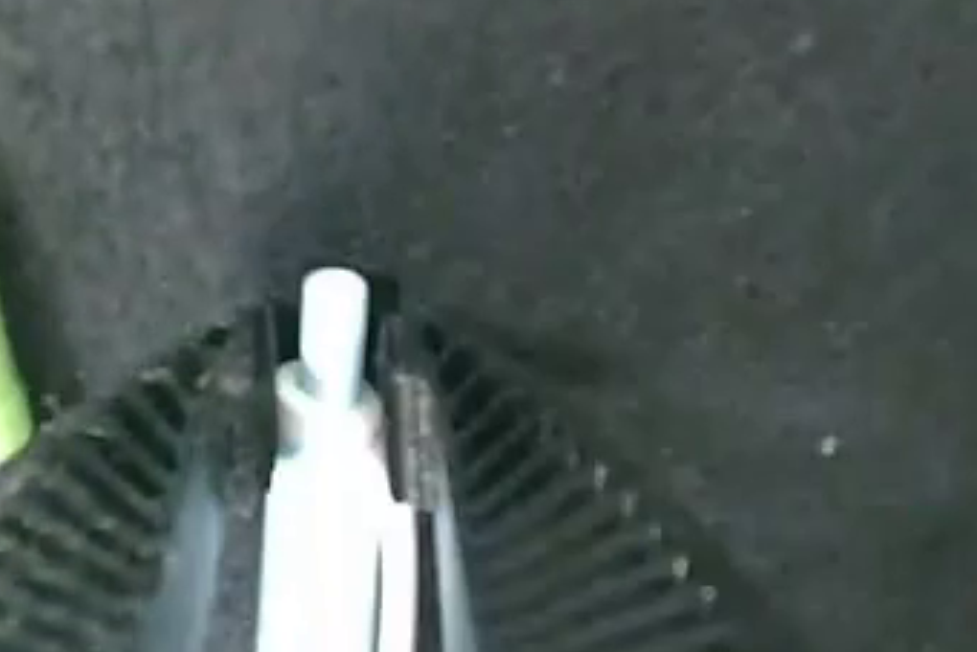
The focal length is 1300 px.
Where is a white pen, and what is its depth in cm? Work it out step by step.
Location: (334, 636)
Endpoints: (263, 569), (415, 579)
Span in pixels = sqrt((415 - 263)^2 + (579 - 569)^2) = 152 px
Actual span: about 1.5 cm
Depth = focal length * actual span / span in pixels = 1300 * 1.5 / 152 = 12.8 cm
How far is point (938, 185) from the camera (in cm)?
11.6
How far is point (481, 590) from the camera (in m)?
0.094
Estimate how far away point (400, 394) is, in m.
0.115
